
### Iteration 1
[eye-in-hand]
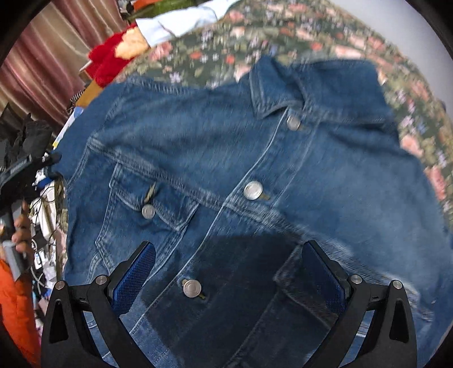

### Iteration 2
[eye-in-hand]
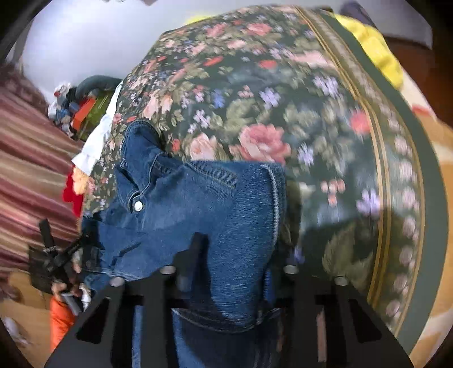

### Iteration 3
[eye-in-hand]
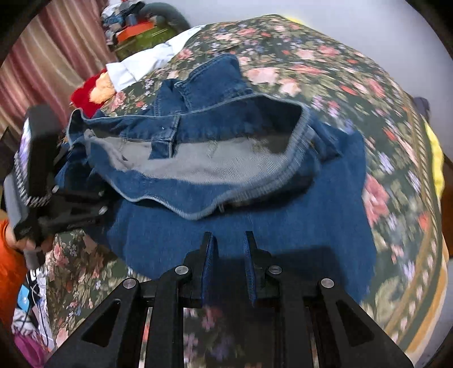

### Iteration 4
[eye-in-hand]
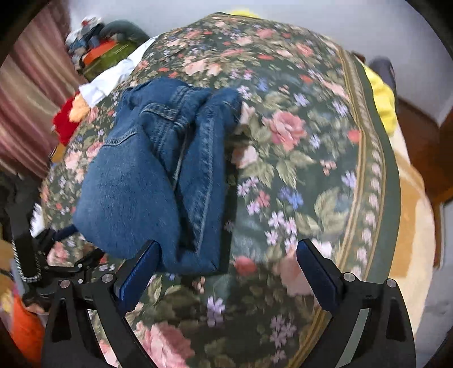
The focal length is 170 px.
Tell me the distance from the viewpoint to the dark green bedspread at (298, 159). 0.186 m
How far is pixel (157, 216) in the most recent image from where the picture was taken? 0.141 m
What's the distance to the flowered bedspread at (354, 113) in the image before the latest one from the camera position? 0.169 m
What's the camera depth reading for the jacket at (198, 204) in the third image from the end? 0.157 m
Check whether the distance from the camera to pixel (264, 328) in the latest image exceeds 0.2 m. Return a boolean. false
